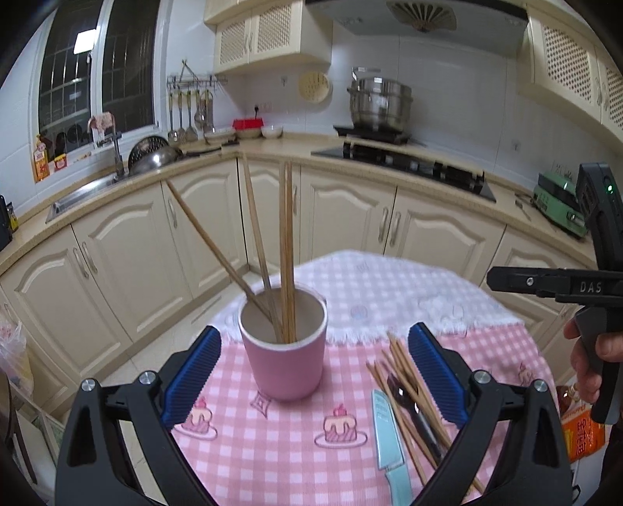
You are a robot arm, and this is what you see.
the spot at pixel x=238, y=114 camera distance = 61.4 inches.
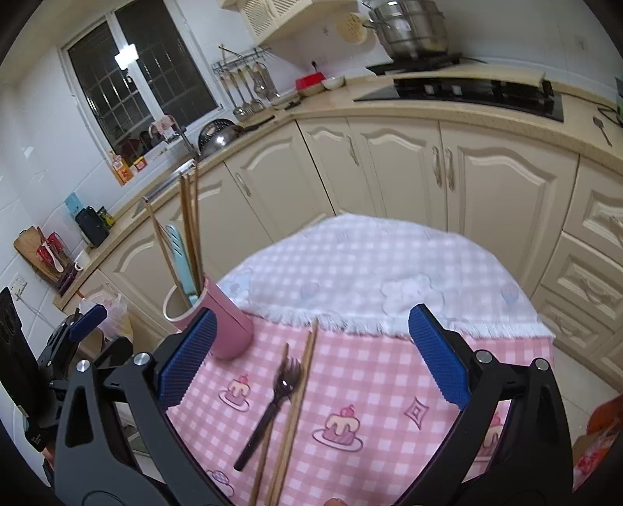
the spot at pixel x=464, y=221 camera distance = 27.0 inches.
